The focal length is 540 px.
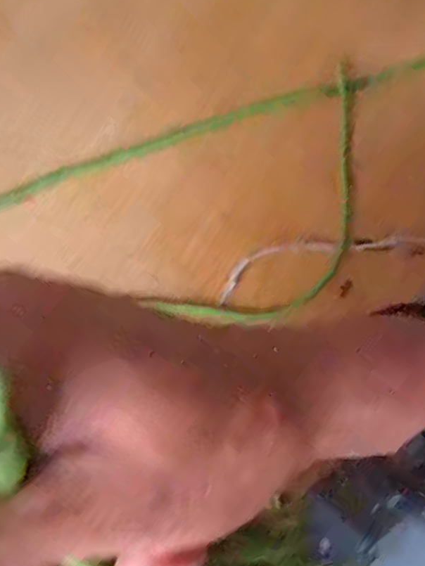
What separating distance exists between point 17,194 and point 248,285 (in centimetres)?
17.9

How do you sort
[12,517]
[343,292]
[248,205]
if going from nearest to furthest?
1. [12,517]
2. [343,292]
3. [248,205]

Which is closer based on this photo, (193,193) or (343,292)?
(343,292)

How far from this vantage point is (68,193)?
0.425 meters

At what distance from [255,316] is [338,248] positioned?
75 mm

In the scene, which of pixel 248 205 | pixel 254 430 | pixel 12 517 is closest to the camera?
pixel 12 517

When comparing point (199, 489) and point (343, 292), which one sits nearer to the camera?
point (199, 489)

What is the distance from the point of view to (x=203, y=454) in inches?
5.00

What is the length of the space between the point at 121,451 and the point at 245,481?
0.035 m

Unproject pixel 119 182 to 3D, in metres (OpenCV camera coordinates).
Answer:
(-0.067, -0.068, 0.427)

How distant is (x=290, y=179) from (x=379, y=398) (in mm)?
261

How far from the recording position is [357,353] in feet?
0.634

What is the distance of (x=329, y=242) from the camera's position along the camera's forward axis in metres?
0.393

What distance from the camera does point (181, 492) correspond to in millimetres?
125

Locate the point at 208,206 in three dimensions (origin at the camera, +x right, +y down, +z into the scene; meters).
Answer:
(-0.002, -0.052, 0.424)

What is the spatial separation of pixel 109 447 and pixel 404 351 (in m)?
0.114

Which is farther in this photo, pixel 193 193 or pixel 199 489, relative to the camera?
pixel 193 193

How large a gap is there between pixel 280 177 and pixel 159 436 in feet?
1.069

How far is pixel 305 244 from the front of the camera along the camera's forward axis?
401 mm

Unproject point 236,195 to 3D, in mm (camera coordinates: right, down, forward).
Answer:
(19, -59, 421)

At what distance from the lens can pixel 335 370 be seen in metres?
0.192

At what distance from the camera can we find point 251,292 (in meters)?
0.385

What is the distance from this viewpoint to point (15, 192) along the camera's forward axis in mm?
424
